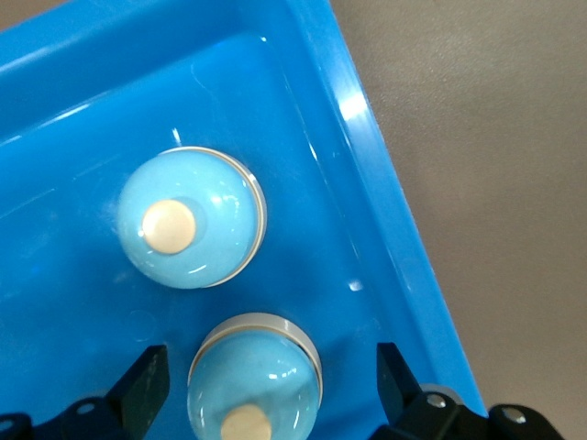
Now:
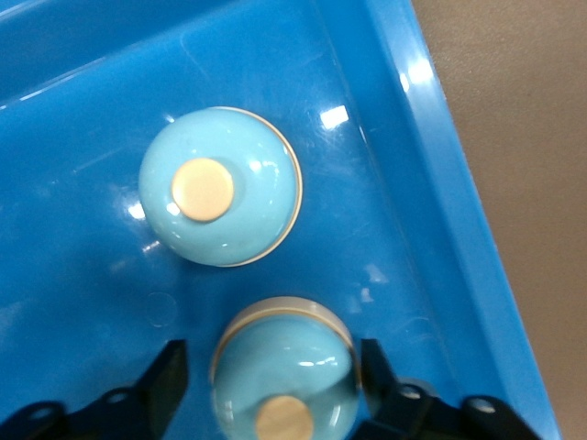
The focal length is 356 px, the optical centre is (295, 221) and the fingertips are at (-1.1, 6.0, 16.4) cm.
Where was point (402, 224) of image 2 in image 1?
[356, 242]
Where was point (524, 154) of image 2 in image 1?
[467, 182]
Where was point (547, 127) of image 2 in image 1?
[487, 158]
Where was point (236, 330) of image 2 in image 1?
[210, 343]
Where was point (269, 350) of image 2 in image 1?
[236, 364]
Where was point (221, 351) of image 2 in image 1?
[197, 362]
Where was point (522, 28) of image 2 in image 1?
[461, 70]
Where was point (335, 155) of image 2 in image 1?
[295, 184]
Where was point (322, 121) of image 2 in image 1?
[283, 154]
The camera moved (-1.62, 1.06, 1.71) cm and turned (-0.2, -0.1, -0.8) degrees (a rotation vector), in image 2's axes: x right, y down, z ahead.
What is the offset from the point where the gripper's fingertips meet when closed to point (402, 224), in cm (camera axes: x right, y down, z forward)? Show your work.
Match in image 1: (356, 242)
Lens distortion: small
With the camera's turn undone = (356, 242) rotated by (0.2, 0.1, 0.8) degrees = (356, 242)
Shift in x = 356 - 402 = -46 px
Pixels from centre = 356 - 295 = 61 px
Depth = (focal length * move right - pixels from centre * move ahead) / shift = (356 * (-1.62) - 61 * 1.71) / (-46) = (-576.72 - 104.31) / (-46) = -681.03 / (-46) = 14.8 cm
Right of the camera = (x - centre x) * depth / focal length = (402 - 295) * 14.8 / 356 = 4.4 cm
Down from the camera = (y - centre y) * depth / focal length = (224 - 221) * 14.8 / 356 = 0.1 cm
From the fingertips = (right, down, depth) - fingertips = (4.4, 0.1, 14.8) - (-1.1, 6.0, 16.4) = (5.5, -5.9, -1.6) cm
Would the fingertips close on that exact spot? no
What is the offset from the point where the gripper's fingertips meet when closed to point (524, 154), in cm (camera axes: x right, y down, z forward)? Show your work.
Match in image 1: (467, 182)
Lens distortion: small
With the camera's turn undone = (467, 182) rotated by (0.2, 0.1, 0.8) degrees = (468, 183)
Shift in x = 468 - 524 = -56 px
Pixels from centre = 468 - 295 = 173 px
Depth = (focal length * move right - pixels from centre * move ahead) / shift = (356 * (-1.62) - 173 * 1.71) / (-56) = (-576.72 - 295.83) / (-56) = -872.55 / (-56) = 15.6 cm
Right of the camera = (x - centre x) * depth / focal length = (524 - 295) * 15.6 / 356 = 10.0 cm
Down from the camera = (y - centre y) * depth / focal length = (154 - 221) * 15.6 / 356 = -2.9 cm
From the fingertips = (right, down, depth) - fingertips = (10.0, -2.9, 15.6) - (-1.1, 6.0, 16.4) = (11.1, -8.9, -0.8) cm
Would the fingertips close on that exact spot? no
